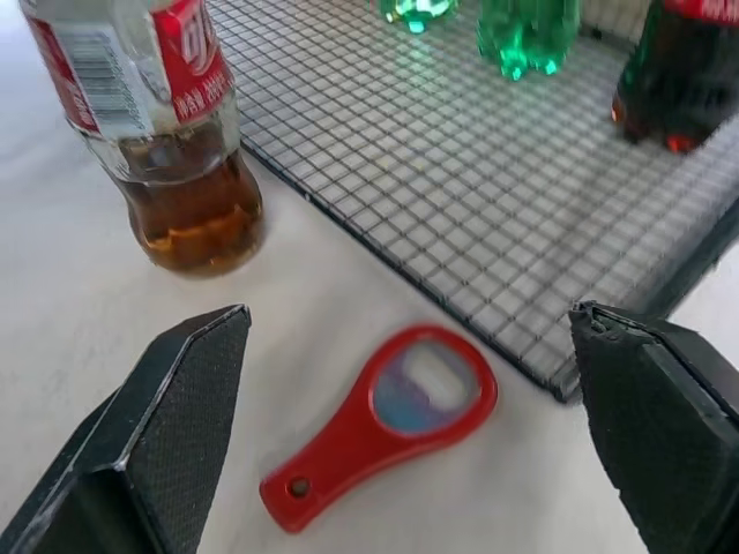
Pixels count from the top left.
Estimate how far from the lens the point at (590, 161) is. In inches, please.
approx. 10.0 in

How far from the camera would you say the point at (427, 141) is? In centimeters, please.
approx. 26.2 cm

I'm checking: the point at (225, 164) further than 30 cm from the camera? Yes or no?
no

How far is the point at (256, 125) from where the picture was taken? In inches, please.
approx. 10.6 in

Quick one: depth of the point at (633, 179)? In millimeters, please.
approx. 246 mm

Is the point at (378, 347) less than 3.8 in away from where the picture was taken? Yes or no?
no

